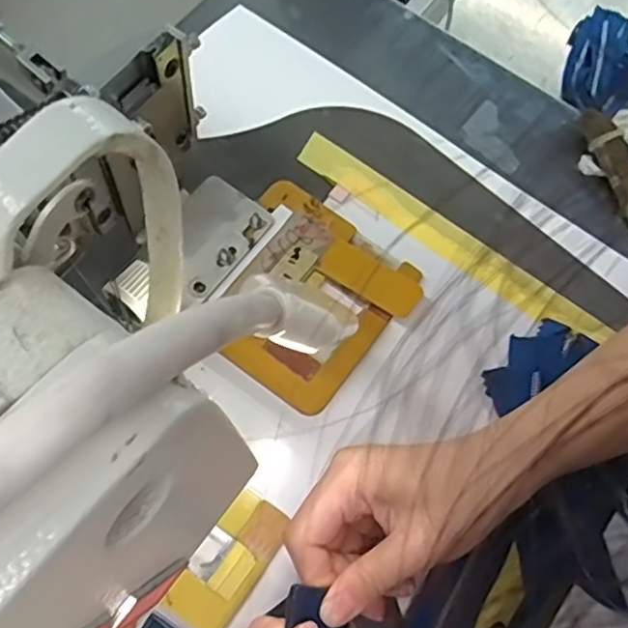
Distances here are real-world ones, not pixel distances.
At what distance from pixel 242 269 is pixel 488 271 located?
0.150 metres

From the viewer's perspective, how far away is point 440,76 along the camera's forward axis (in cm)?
45.3

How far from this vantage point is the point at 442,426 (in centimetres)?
35.8

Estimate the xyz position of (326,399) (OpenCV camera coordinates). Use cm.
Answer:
(0.7, 4.9, 35.1)

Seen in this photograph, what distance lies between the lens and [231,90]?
453 mm

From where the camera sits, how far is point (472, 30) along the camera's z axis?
33.70 inches

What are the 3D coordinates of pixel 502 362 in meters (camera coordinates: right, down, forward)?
(0.109, 0.029, 0.371)

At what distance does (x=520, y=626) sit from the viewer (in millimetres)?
318

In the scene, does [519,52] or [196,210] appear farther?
[519,52]

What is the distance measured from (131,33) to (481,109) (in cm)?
25.2

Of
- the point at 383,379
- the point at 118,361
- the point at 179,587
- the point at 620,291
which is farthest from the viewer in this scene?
the point at 620,291

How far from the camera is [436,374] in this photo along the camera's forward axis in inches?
14.50

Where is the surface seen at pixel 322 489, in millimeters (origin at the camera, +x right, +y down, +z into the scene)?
(4, 79, 277)

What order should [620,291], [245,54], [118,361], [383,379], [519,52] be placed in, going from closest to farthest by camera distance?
[118,361] → [383,379] → [620,291] → [245,54] → [519,52]

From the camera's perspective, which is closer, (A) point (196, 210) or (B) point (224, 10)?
(A) point (196, 210)

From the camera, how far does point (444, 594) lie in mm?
318

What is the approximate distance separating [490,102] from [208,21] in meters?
0.206

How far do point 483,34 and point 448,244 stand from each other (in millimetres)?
575

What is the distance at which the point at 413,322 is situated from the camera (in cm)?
37.8

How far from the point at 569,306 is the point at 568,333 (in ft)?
0.063

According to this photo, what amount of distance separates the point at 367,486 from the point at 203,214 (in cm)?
19.8

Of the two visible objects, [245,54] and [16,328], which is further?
[245,54]

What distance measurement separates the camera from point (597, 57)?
2.711 feet
